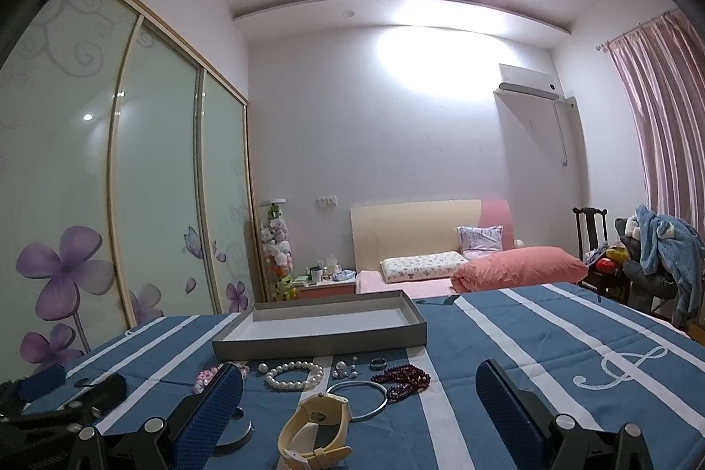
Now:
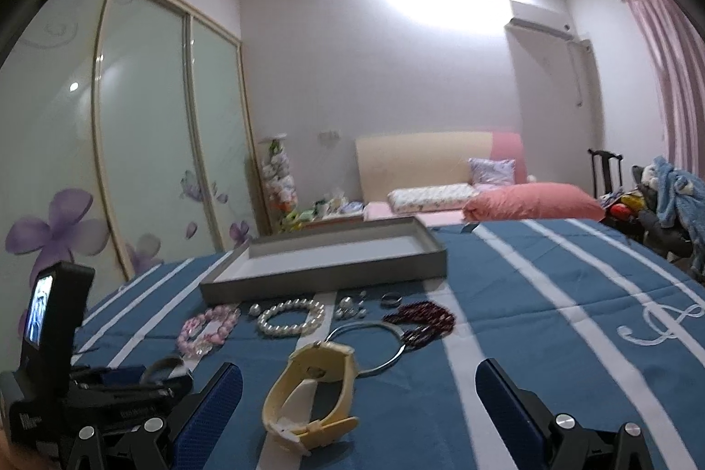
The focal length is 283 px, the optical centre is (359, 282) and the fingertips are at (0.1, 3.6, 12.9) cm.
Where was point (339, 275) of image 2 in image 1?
[335, 342]
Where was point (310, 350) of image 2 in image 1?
[315, 398]
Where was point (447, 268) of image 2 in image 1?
[426, 337]
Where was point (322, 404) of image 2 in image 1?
[322, 440]
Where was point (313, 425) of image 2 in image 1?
[317, 450]
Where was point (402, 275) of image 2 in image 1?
[388, 344]
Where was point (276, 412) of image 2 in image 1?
[287, 444]
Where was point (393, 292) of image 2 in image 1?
[380, 358]
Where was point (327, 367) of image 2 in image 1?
[327, 413]
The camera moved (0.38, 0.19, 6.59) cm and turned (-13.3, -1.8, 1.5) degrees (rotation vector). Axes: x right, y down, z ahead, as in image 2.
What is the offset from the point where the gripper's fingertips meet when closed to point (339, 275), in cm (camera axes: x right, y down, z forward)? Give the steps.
Same point in image 1: (335, 342)
Lens distortion: small
Corrected for the turn = (335, 342) rotated by (13.3, 1.8, -1.5) degrees = (345, 276)
Parallax in x = 345 − 339 = 6 px, too small to triangulate
Estimated depth ≈ 33.0 cm
Right of the camera = (x − centre x) × depth ÷ focal length = (339 − 359) × 33.0 ÷ 283 = -2.3 cm
Down from the camera = (y − centre y) × depth ÷ focal length = (275 − 282) × 33.0 ÷ 283 = -0.8 cm
From the fingertips = (right, down, depth) − fingertips = (-2.3, -0.8, 33.0) − (0.1, 3.6, 12.9) = (-2.4, -4.4, 20.1) cm
Is that point where the fingertips would close? no
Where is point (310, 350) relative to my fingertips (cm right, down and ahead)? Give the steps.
Same point in image 1: (315, 398)
Lens distortion: too large to triangulate
Estimated depth ≈ 18.8 cm
Right of the camera ≈ -3.4 cm
Down from the camera ≈ 4.7 cm
From the fingertips = (right, down, depth) − fingertips = (-3.4, 4.7, 18.8) − (0.1, 3.6, 12.9) = (-3.5, 1.1, 5.9) cm
Is that point where the fingertips would close? no
